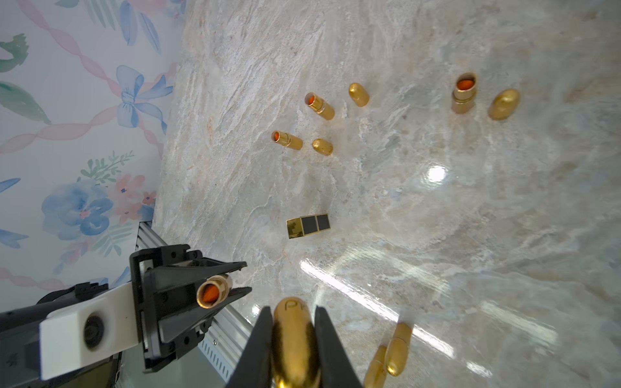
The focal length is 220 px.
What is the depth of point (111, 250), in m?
0.638
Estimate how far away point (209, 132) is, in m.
0.492
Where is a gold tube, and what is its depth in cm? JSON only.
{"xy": [296, 372], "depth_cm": 6.7}
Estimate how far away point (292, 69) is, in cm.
36.7
